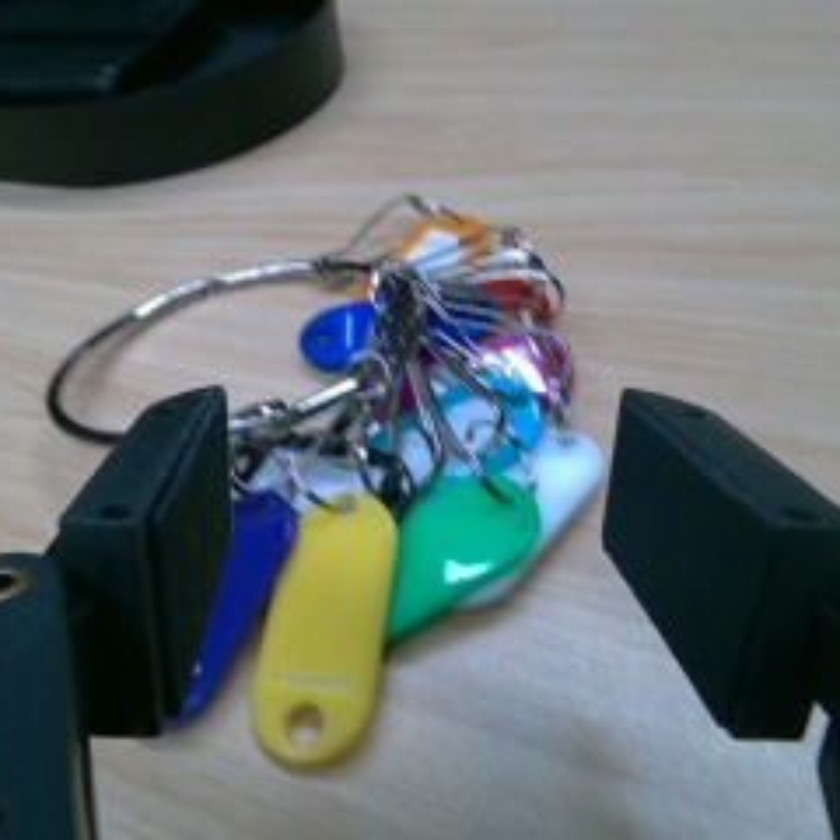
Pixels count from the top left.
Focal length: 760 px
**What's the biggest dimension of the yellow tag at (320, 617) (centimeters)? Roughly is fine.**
Roughly 5 cm.

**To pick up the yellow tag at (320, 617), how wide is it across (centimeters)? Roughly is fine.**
Roughly 2 cm.

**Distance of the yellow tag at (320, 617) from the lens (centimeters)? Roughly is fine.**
Roughly 13 cm.

